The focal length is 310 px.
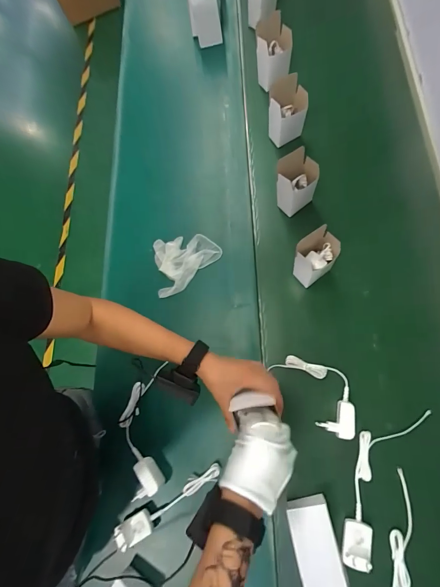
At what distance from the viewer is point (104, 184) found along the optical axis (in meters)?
2.040

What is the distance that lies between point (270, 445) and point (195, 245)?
1.481ft

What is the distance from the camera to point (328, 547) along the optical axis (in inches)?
18.89

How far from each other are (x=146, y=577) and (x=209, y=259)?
0.587m

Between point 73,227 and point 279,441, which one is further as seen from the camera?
point 73,227

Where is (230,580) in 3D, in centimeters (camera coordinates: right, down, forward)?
(1.0, 27.9, 29.9)

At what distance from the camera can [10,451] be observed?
336 millimetres

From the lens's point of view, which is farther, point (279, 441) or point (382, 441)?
point (382, 441)

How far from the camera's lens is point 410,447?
0.515 metres

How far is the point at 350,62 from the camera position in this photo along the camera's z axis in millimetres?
1528

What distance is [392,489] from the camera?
0.510m

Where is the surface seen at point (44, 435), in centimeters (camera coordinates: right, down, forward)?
(-20.3, 16.4, 35.5)

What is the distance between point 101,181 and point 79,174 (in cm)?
14.7

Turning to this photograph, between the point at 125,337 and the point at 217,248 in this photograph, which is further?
the point at 217,248

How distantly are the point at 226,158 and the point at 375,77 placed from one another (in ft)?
4.555

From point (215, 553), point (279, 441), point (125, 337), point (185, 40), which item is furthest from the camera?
point (185, 40)

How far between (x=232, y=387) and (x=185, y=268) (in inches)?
12.26

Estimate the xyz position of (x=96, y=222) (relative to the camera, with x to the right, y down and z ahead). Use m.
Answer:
(-0.833, -0.480, 2.077)

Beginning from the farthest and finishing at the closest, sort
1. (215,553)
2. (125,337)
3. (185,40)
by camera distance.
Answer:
1. (185,40)
2. (125,337)
3. (215,553)

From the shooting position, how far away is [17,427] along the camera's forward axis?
0.348 metres

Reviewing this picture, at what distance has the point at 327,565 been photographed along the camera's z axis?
474 mm

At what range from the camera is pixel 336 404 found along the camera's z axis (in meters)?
0.552

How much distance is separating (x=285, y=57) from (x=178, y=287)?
59.6cm
